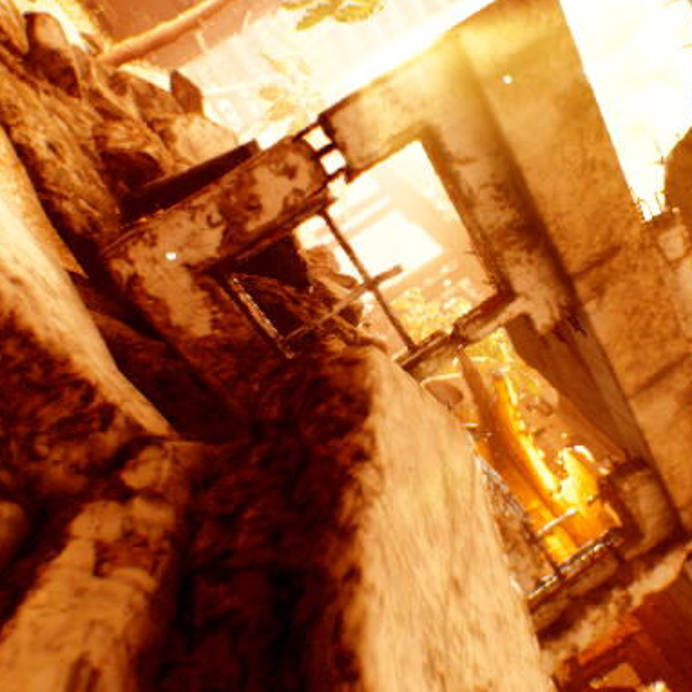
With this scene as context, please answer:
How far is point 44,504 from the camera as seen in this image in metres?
2.40

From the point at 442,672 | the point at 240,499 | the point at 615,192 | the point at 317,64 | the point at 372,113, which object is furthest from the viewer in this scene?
the point at 317,64

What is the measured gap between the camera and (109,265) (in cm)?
345

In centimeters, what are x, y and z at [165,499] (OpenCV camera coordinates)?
(-68, 58, 242)

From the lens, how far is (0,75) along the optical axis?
603 centimetres

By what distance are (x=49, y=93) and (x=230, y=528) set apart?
7.11m

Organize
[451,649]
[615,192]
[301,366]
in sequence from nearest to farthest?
1. [451,649]
2. [301,366]
3. [615,192]

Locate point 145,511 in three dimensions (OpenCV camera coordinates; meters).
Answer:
(-0.73, 0.61, 2.35)

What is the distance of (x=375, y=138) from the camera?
11.2ft

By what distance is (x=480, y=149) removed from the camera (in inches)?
139

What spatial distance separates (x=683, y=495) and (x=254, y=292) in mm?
4171

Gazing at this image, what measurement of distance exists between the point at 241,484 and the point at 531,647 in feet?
6.12

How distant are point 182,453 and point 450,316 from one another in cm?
6522

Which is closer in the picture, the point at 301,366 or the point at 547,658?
the point at 301,366

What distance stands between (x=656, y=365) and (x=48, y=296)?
4.13m

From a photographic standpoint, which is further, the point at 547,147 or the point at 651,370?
the point at 651,370

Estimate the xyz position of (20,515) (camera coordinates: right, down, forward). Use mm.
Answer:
(-1143, 592, 2316)

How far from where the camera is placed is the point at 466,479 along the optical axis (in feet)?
10.8

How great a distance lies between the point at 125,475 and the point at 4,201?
1.97 metres

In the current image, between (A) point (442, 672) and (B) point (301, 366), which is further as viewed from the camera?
(B) point (301, 366)

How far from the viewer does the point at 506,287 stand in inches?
158

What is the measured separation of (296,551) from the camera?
80.8 inches

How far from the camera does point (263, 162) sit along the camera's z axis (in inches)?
133
